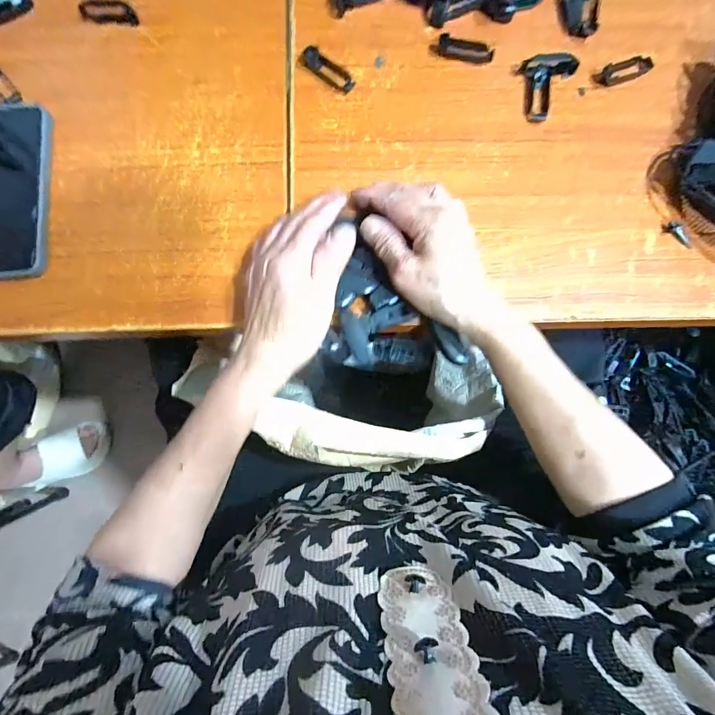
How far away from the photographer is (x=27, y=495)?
2.824 ft

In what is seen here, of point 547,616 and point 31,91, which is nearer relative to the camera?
point 547,616

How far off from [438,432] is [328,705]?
0.768ft

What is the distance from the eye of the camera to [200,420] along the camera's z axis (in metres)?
0.284

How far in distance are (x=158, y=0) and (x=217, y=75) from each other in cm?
10.9

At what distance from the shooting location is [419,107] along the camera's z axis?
0.381 metres

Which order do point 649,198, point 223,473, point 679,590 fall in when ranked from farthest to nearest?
point 649,198 → point 223,473 → point 679,590

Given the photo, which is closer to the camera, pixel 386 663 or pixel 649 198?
pixel 386 663

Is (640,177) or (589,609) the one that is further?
(640,177)

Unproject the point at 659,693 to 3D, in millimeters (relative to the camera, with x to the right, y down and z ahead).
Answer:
(123, 137, 156)

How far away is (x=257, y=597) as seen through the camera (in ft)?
0.712

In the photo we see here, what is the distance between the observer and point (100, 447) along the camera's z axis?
86.1 centimetres

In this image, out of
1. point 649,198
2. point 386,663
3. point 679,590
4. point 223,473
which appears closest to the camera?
point 386,663

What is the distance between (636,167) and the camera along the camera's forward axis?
37.2 cm

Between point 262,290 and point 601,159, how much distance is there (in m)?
0.347

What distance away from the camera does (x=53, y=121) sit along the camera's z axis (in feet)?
1.208

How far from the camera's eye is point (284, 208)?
1.167 ft

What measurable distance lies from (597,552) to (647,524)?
42 millimetres

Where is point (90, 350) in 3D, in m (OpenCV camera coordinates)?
(-0.609, -0.015, 0.872)

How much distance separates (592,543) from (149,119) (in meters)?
0.534

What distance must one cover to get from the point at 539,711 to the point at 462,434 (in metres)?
0.226

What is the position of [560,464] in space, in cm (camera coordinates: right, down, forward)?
(15.7, 8.3, 29.8)

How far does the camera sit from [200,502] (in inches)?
11.67
